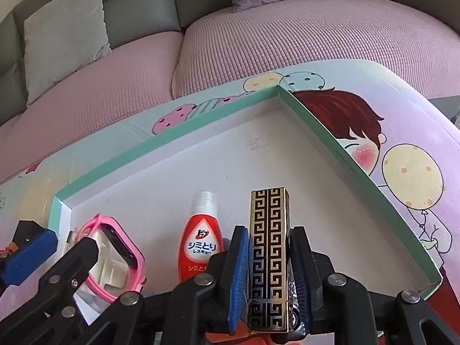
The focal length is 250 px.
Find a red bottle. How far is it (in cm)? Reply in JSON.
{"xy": [202, 239], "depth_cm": 13.8}
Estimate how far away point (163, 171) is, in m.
0.23
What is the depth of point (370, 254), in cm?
15.5
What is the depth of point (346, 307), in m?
0.06
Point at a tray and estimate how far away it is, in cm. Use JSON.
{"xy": [261, 140], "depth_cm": 23.7}
